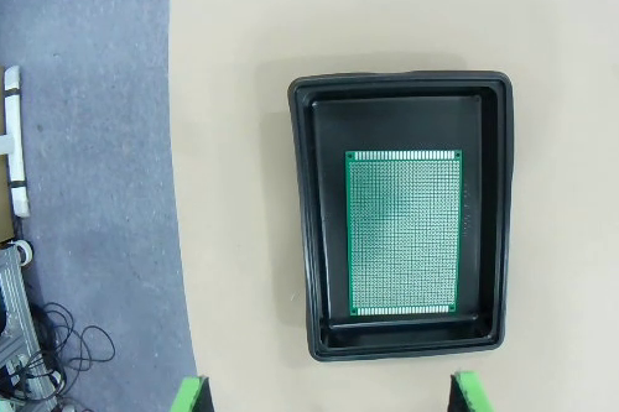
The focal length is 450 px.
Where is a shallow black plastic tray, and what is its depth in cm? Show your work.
Location: (411, 110)
Opposite edges: (302, 219), (508, 208)
Apparent size = √((508 − 302)² + (219 − 208)²) = 206 px
True size ≈ 13.4 cm
Distance = focal length × true size / apparent size = 450 × 13.4 / 206 = 29.3 cm
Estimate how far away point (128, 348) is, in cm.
135.5
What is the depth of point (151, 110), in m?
1.114
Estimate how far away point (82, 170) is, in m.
1.170
